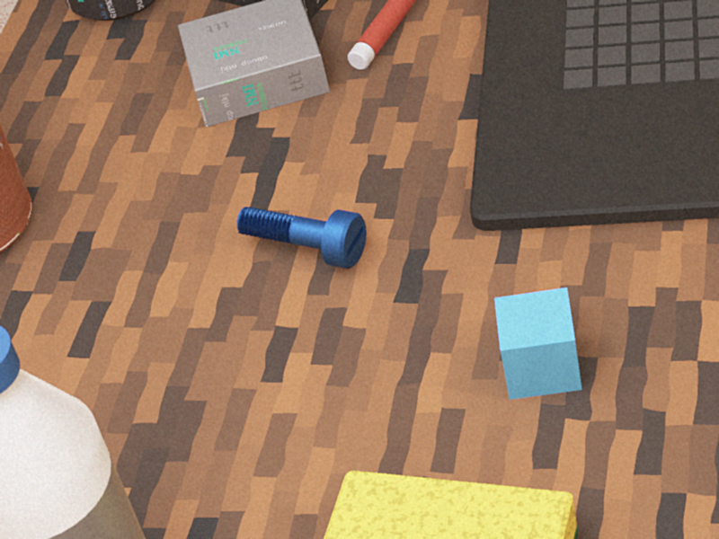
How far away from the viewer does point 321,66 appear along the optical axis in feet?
3.54

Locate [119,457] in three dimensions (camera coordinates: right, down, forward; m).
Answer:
(-0.119, 0.094, 0.913)

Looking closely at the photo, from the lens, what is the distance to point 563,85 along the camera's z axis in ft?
3.41

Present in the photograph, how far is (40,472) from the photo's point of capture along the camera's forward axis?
71.5 centimetres

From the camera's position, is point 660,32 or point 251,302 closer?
point 251,302

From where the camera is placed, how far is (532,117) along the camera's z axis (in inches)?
40.34

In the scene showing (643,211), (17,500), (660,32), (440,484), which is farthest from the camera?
(660,32)

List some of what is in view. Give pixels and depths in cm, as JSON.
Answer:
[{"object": "bolt", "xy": [310, 233], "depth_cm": 97.5}]

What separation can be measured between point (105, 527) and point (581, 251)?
1.069ft

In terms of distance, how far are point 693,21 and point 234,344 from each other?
1.094ft

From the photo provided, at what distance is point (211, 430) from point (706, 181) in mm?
290

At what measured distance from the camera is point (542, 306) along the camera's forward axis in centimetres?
88.6

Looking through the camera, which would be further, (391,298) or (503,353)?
(391,298)

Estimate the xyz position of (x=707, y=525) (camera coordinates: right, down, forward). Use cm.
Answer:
(15.6, 11.5, 82.1)

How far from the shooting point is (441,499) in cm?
82.1

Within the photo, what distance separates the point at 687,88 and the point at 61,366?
376mm

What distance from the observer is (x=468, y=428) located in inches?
34.90

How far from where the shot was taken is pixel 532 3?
110.0 centimetres
